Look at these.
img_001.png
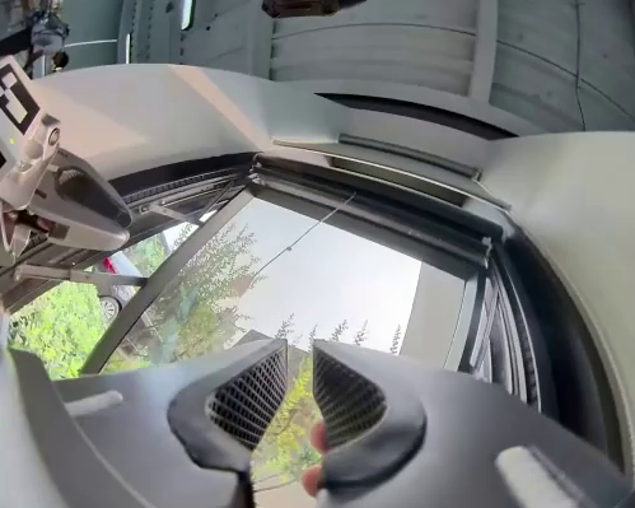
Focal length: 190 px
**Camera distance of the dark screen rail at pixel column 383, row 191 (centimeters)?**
~41.6 cm.

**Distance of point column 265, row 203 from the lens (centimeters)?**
~57.2 cm.

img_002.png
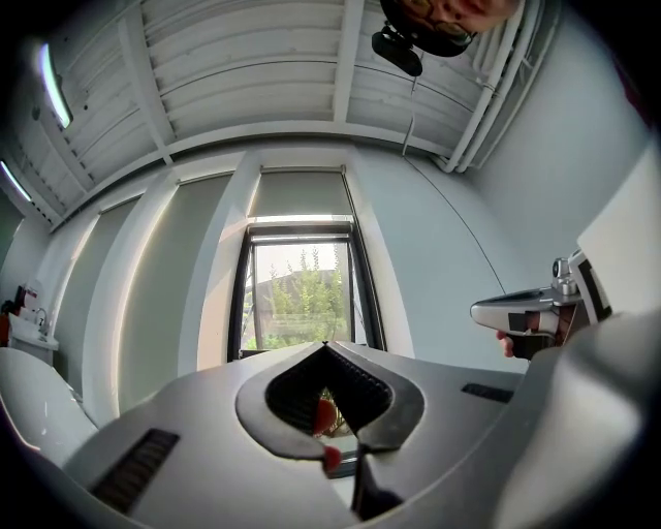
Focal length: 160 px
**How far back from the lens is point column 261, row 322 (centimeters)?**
~99.8 cm.

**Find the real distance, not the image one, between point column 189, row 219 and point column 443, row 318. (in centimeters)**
~163.9 cm.

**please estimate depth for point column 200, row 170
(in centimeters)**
~105.8 cm.

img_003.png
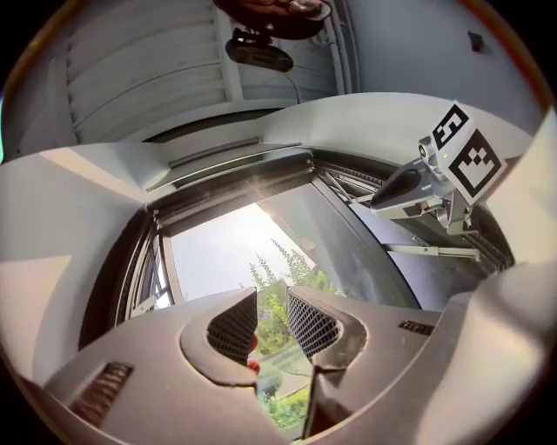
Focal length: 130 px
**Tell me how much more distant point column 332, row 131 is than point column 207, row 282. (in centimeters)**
~10.9 cm.

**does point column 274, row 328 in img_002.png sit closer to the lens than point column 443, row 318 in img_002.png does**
No.

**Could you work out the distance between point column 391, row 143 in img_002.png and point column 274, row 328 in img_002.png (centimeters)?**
~199.7 cm.

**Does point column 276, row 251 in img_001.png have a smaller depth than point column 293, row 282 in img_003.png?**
No.

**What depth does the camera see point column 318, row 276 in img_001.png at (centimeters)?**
~42.4 cm.

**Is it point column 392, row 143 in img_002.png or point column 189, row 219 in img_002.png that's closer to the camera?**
Point column 189, row 219 in img_002.png.

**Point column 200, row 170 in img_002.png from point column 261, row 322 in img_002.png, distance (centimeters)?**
~144.9 cm.

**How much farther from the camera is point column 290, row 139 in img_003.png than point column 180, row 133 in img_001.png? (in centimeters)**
36.5 cm.

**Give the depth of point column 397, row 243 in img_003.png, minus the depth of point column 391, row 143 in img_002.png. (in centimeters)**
-94.1 cm.

